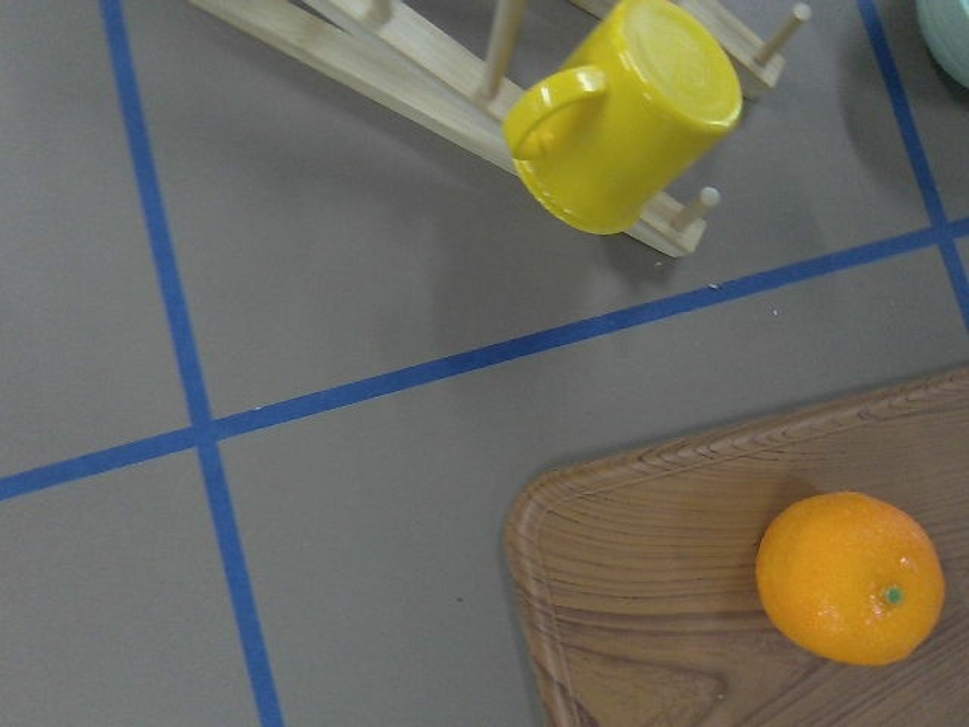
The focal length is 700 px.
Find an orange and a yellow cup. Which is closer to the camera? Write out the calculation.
Orange: at (850, 571), depth: about 30.5 cm
Yellow cup: at (644, 97), depth: about 26.2 cm
Compare the depths: 26.2 < 30.5
Closer to the camera: yellow cup
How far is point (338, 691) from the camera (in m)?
0.339
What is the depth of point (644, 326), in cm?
37.8
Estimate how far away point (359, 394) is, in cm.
35.9
